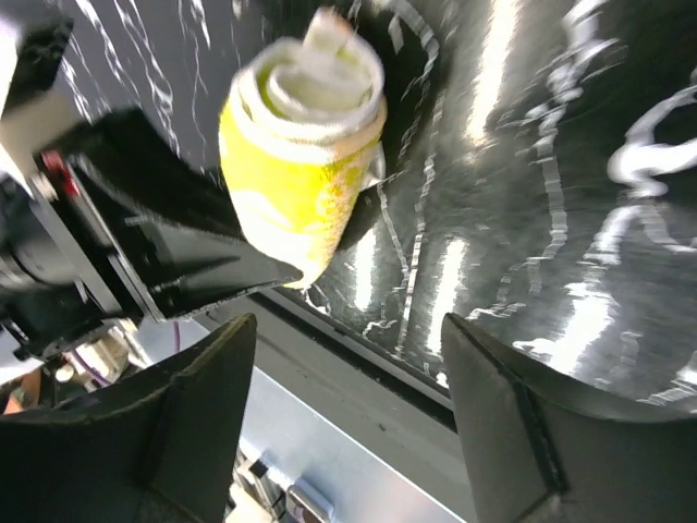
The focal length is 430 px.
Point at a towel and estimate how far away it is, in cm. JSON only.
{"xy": [303, 114], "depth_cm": 14.4}
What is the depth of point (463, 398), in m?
0.121
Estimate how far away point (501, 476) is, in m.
0.092
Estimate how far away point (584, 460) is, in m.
0.059
